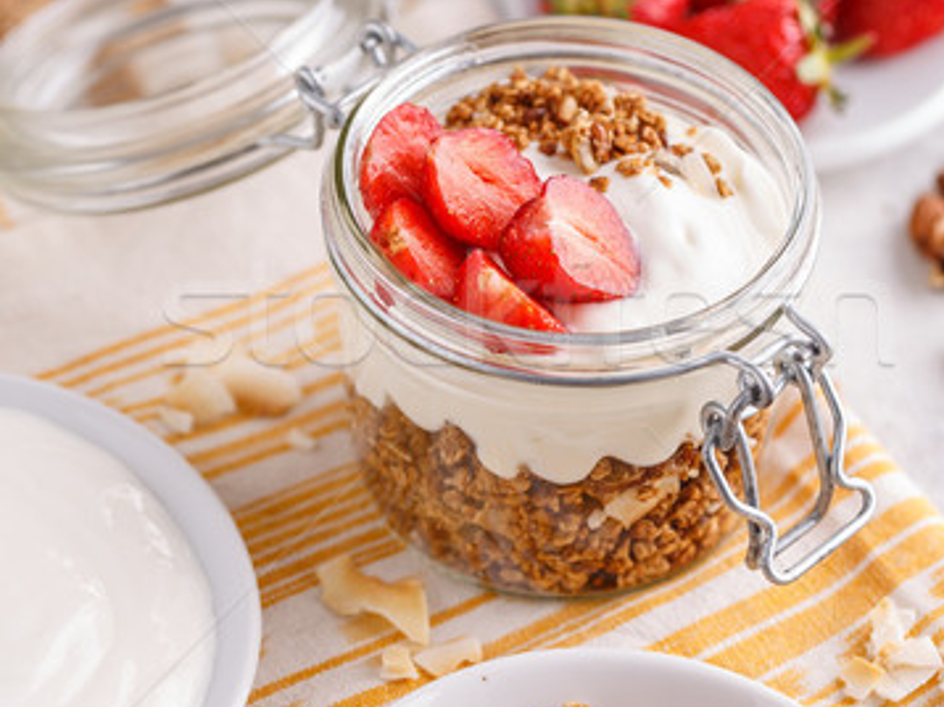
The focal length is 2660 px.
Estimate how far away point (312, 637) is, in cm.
55.0
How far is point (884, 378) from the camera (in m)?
0.616
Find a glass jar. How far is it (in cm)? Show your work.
Position in the image: (586, 399)
Edge pixels: (533, 25), (618, 589)
Size in the image = √((618 − 533)² + (589 − 25)²) = 570 px
True size ≈ 11.3 cm
Depth = focal length × true size ÷ size in the image = 2660 × 11.3 ÷ 570 = 52.7 cm
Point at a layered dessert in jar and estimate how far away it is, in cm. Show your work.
Position in the image: (562, 296)
Edge pixels: (520, 586), (594, 22)
Size in the image = √((594 − 520)² + (586 − 22)²) = 569 px
True size ≈ 11.3 cm
Depth = focal length × true size ÷ size in the image = 2660 × 11.3 ÷ 569 = 52.8 cm
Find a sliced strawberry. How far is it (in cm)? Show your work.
Position in the image: (570, 244)
Edge pixels: (518, 215), (639, 280)
Size in the image = √((639 − 518)² + (280 − 215)²) = 137 px
True size ≈ 2.7 cm
Depth = focal length × true size ÷ size in the image = 2660 × 2.7 ÷ 137 = 52.4 cm
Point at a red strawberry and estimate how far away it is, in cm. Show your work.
Position in the image: (773, 46)
Edge pixels: (702, 11), (837, 93)
Size in the image = √((837 − 702)² + (93 − 11)²) = 158 px
True size ≈ 3.7 cm
Depth = focal length × true size ÷ size in the image = 2660 × 3.7 ÷ 158 = 62.3 cm
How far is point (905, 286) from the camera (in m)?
0.640
